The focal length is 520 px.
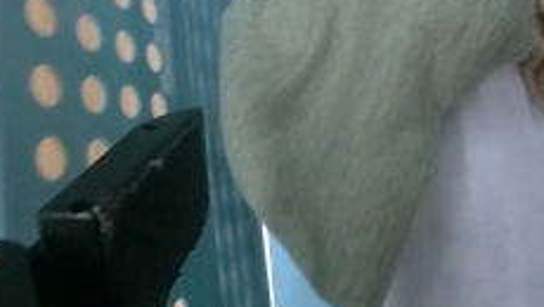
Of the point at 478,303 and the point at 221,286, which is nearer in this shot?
the point at 478,303

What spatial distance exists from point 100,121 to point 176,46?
4.9 centimetres

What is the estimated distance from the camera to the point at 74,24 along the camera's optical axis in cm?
12.5

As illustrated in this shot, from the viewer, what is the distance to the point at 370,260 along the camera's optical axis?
114 mm

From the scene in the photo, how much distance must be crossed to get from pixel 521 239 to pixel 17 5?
13.0 centimetres

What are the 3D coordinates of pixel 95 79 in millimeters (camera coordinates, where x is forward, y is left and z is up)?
(130, 42, 18)

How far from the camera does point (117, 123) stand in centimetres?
13.6

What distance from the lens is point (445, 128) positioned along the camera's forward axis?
0.134m

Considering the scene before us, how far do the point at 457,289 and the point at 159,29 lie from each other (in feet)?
0.378

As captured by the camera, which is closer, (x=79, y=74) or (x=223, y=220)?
(x=79, y=74)

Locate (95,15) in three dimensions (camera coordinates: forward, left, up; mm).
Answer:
(133, 43, 35)

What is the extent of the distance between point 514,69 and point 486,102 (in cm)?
1.3

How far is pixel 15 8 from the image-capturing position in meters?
0.108

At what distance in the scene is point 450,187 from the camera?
0.133 metres

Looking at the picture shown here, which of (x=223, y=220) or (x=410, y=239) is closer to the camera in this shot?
(x=410, y=239)

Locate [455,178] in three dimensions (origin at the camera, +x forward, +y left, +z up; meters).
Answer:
(0.133, -0.049, -0.007)

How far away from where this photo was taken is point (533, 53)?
0.127m

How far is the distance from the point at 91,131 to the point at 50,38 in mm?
22

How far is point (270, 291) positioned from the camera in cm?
17.0

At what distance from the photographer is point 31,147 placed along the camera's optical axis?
0.109m

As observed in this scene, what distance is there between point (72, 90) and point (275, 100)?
0.045 m
